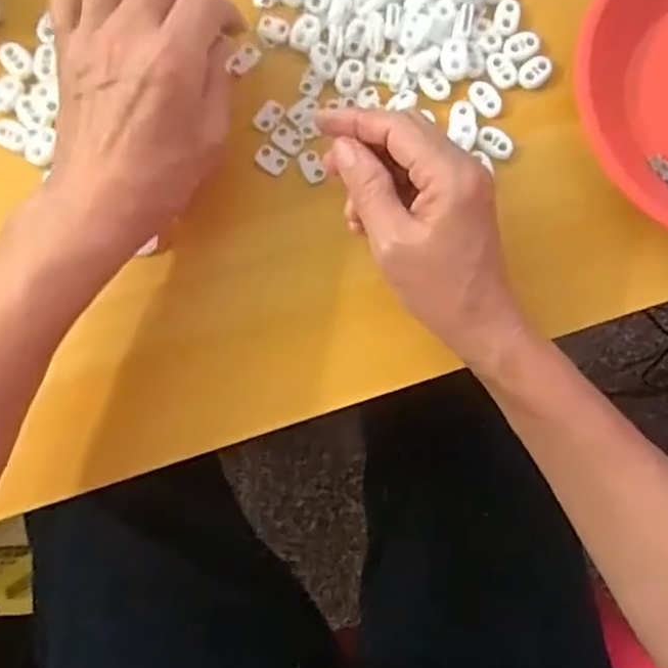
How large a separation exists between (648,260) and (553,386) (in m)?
0.11

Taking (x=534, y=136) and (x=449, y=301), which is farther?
(x=534, y=136)

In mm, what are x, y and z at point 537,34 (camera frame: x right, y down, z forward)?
(122, -180, 379)

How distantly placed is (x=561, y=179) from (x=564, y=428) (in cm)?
15.0

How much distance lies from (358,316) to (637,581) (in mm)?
202

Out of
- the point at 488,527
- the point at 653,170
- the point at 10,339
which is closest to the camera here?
the point at 10,339

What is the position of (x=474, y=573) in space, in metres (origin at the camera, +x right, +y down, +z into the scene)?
(0.103, 0.173, 0.482)

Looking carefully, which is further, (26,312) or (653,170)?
(653,170)

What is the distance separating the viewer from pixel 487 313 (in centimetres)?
31.7

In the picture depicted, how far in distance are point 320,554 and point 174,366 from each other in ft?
1.85

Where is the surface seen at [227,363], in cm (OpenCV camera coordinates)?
(-5.8, 1.6, 39.3)

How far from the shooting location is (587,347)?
2.871ft

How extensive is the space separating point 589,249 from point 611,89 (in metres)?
0.10

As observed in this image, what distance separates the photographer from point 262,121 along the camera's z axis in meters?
0.39

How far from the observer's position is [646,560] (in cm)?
32.1

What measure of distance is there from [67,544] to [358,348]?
0.29 m

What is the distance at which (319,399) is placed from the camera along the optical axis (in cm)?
38.4

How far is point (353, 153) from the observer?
1.096 feet

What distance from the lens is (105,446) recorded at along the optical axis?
391 millimetres

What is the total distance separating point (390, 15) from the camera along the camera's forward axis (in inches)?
14.88

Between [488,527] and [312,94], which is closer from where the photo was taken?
[312,94]

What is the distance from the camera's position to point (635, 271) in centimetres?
36.2

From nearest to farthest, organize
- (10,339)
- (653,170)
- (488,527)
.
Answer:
(10,339) < (653,170) < (488,527)
